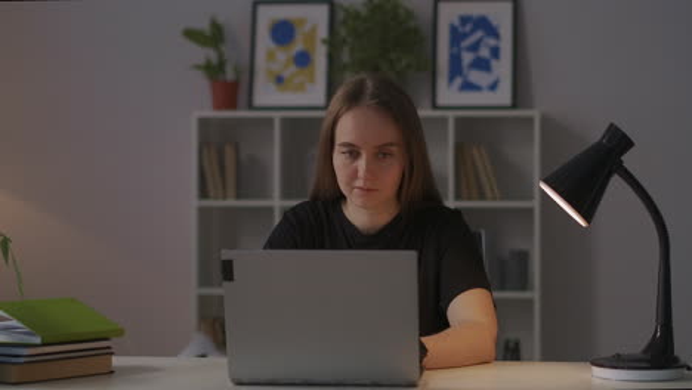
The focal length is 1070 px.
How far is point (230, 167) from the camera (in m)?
4.750
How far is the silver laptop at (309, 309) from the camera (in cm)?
175.2
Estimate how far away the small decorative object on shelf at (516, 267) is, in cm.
464.5
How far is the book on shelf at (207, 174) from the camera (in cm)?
474.2
